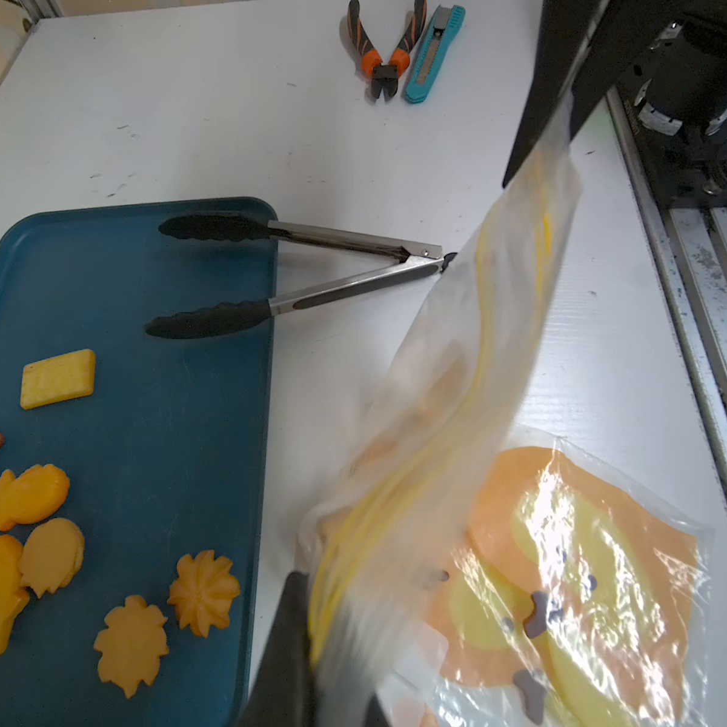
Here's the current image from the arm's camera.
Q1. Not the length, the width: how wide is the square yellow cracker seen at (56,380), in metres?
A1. 0.034 m.

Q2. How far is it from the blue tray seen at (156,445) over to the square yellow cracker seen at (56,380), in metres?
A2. 0.096 m.

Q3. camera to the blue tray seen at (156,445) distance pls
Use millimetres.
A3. 289 mm.

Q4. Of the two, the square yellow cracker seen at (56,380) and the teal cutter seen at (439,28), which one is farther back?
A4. The teal cutter.

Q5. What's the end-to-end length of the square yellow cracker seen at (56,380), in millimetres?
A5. 58 mm.

